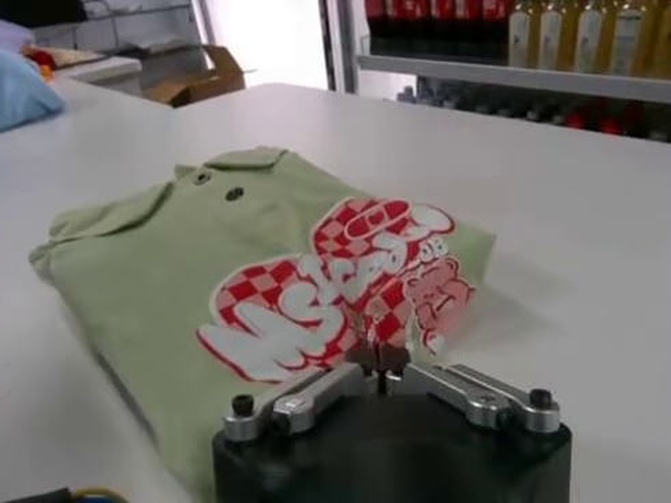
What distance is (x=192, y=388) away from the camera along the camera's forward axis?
0.232 metres

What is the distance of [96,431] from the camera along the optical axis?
22.7 centimetres

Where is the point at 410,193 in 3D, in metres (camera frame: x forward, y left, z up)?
(0.388, -0.066, 0.050)

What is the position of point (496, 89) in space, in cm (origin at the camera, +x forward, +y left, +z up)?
(122.3, -44.8, 44.8)

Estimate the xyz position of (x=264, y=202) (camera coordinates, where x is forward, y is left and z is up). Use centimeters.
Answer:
(36.6, 5.6, 3.9)

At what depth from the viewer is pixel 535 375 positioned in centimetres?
21.3

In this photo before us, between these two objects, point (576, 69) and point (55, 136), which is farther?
point (576, 69)

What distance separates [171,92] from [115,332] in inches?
101.13

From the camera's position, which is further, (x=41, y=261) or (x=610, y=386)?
(x=41, y=261)

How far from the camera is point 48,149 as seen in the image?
64.8 centimetres

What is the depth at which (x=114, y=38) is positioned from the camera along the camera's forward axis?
2.841 meters

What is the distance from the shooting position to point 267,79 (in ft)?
8.942

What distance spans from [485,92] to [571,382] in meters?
1.204

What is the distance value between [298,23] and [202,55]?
97.8 cm

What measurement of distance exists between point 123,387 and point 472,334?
0.192 metres

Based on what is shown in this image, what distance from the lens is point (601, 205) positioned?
1.072 feet

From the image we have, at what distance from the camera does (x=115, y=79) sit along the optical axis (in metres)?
1.202

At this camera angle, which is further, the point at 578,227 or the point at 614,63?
the point at 614,63

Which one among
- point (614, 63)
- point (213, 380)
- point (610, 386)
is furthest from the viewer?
point (614, 63)

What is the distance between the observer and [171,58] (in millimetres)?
2938

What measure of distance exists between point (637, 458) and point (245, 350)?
0.603 ft

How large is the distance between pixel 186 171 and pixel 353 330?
30.3cm

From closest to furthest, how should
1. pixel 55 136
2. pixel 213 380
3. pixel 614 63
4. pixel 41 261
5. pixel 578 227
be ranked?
pixel 213 380 < pixel 578 227 < pixel 41 261 < pixel 55 136 < pixel 614 63
